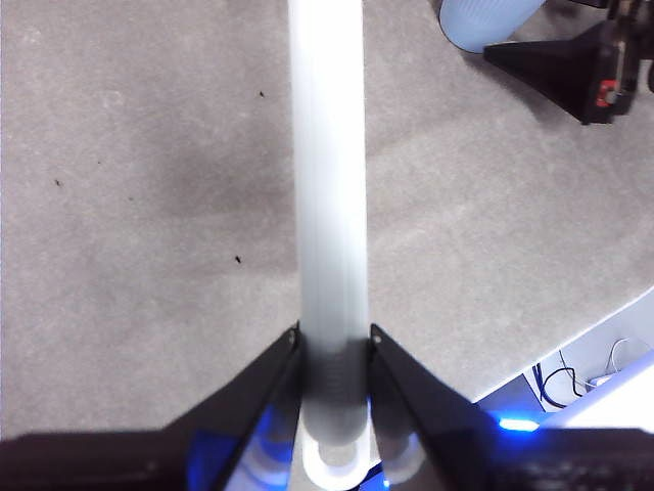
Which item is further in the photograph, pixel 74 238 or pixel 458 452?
pixel 74 238

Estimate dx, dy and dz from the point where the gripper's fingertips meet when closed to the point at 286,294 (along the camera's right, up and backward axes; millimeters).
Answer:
(-31, -4, -165)

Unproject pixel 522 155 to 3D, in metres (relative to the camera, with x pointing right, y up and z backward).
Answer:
(0.139, 0.067, -0.346)

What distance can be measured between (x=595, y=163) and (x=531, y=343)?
150 mm

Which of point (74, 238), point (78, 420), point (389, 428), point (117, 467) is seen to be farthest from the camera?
point (74, 238)

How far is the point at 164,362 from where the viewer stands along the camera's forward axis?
0.279m

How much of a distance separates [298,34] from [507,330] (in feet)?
0.858

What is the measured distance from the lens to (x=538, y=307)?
0.318m

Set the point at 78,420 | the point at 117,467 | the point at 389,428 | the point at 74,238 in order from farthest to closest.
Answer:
1. the point at 74,238
2. the point at 78,420
3. the point at 389,428
4. the point at 117,467

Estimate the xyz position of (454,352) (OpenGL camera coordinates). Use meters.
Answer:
(0.078, -0.069, -0.303)

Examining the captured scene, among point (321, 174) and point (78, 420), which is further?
point (78, 420)

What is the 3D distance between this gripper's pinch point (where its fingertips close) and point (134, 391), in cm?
19.2

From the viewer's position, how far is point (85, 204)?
29.7 cm

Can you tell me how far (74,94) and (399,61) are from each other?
232 millimetres

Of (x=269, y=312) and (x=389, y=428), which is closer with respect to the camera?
(x=389, y=428)

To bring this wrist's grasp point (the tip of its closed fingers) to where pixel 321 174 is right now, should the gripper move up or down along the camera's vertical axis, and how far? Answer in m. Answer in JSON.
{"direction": "up", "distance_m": 0.044}

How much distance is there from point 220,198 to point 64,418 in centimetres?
15.7

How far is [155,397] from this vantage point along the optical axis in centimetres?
27.4

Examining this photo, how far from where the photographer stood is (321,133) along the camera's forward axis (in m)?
0.107

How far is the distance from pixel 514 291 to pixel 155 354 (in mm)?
236

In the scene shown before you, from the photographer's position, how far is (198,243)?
0.980 feet

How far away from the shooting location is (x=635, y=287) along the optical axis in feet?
1.090

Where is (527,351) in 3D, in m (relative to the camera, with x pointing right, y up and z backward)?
(0.128, -0.070, -0.310)

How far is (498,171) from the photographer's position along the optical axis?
34.0 centimetres

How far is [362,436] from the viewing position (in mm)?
121

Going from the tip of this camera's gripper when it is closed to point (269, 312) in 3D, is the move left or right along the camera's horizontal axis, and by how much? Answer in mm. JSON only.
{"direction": "left", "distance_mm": 42}

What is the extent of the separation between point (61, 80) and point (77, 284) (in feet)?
0.473
